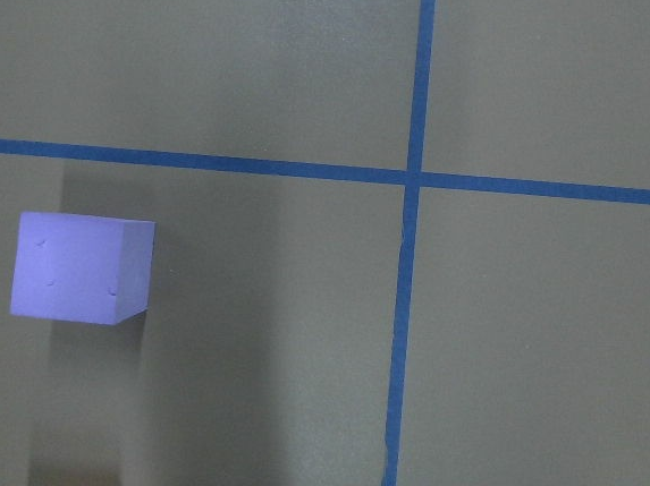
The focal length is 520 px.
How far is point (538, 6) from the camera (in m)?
0.36
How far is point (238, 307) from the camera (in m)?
0.36
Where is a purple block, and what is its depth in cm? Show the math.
Pixel: (83, 265)
Endpoints: (16, 262), (149, 275)
Apparent size = sqrt((149 - 16)^2 + (275 - 262)^2) = 134 px
Physical size: about 7.9 cm
Depth = focal length * physical size / apparent size = 520 * 7.9 / 134 = 30.7 cm
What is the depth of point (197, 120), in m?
0.36
